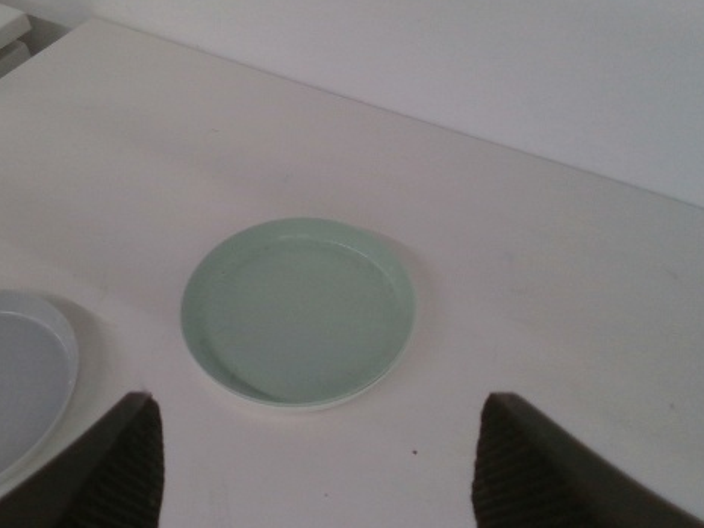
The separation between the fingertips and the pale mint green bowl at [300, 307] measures 43 cm.
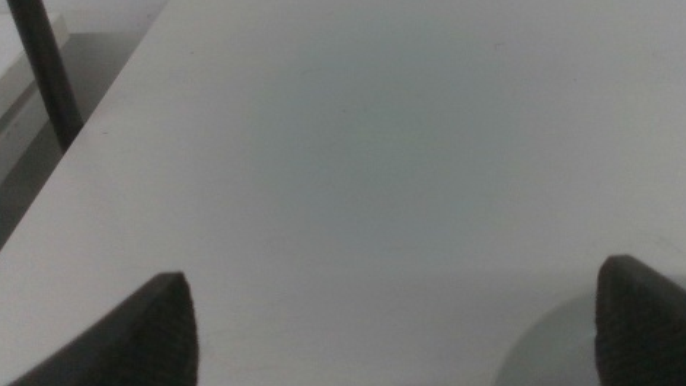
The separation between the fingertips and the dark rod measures 39 cm.
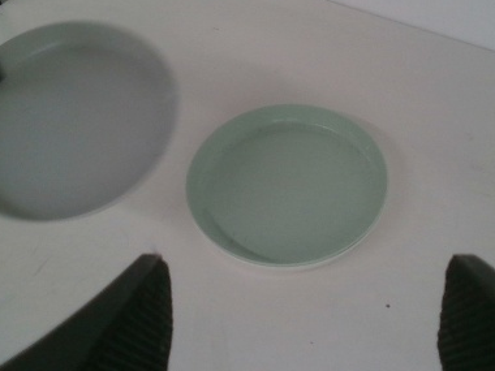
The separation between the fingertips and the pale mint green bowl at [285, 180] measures 44 cm.
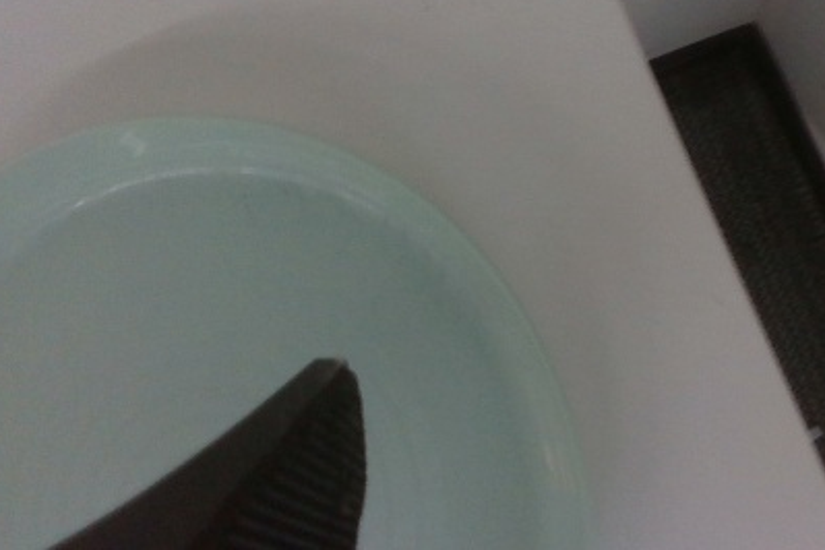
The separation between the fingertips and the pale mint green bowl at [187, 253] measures 15 cm.
